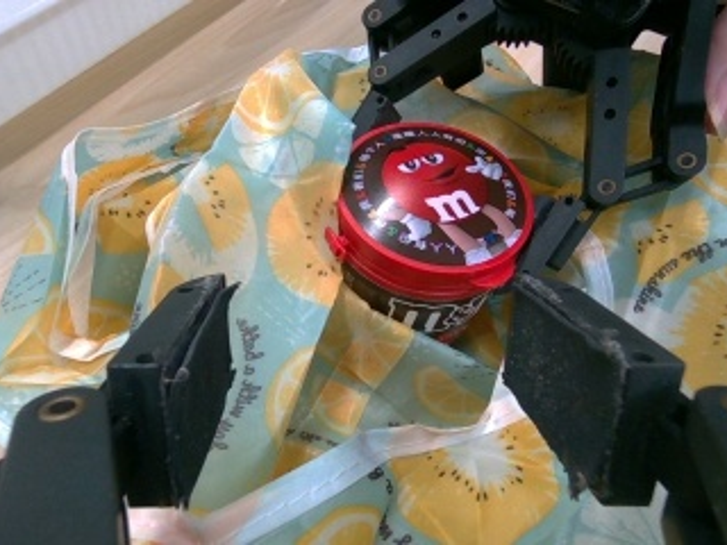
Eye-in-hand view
Give me the range from the camera to the tub at <432, 223>. Use inches.
Answer:
5.8 inches
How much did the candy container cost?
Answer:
Can't tell from the photo
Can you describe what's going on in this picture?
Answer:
A round candy container with a red rim and a cartoon character on its lid sits on a crumpled, fruit-patterned bag or cloth. One black gripper reaches in from the top around the container, while the dark jaws of another gripper frame the view from below. A light wood-look surface shows in the background.
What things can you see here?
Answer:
A candy container, fruit-patterned fabric, black grippers, a wood-look surface
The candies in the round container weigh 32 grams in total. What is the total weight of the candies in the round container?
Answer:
The candies weigh 32 grams in total.
Checking: how far is the surface at <650, 69> from my camera right now in inches?
Answer:
6.5 inches
